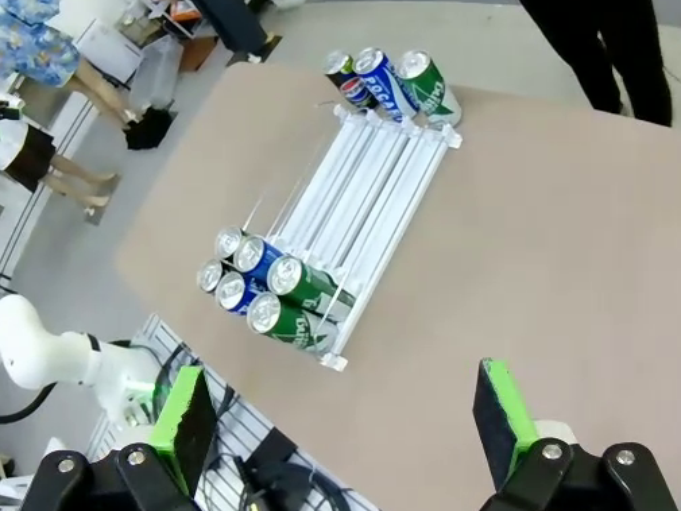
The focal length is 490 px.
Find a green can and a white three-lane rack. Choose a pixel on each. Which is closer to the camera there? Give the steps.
Green can: pixel (417, 70), depth ≈ 63.6 cm
White three-lane rack: pixel (345, 216), depth ≈ 75.7 cm
Compare the depths: 63.6 < 75.7
Closer to the camera: green can
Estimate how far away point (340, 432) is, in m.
0.613
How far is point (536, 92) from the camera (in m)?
1.725
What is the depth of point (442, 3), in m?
2.202
